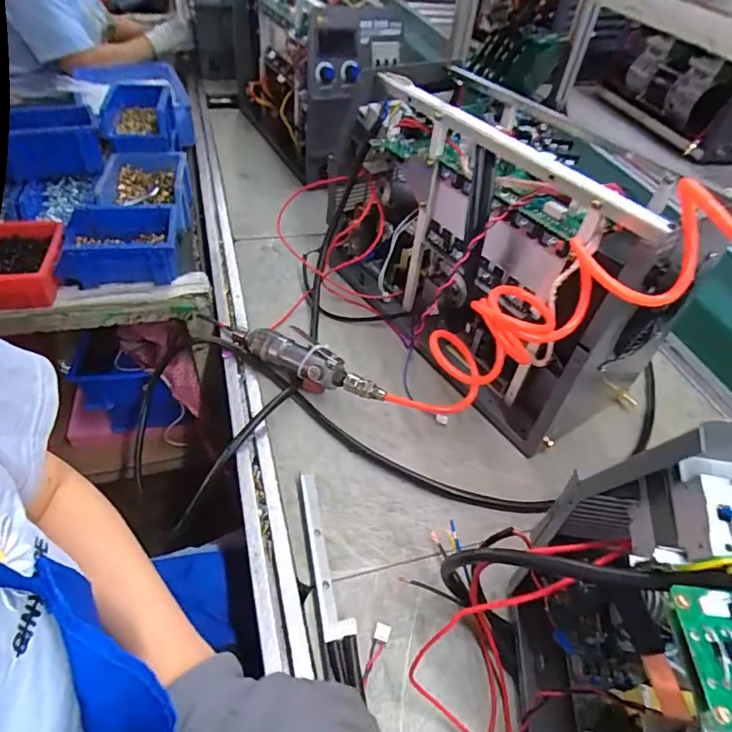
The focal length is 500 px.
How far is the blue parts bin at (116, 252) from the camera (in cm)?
71.9
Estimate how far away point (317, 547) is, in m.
0.495
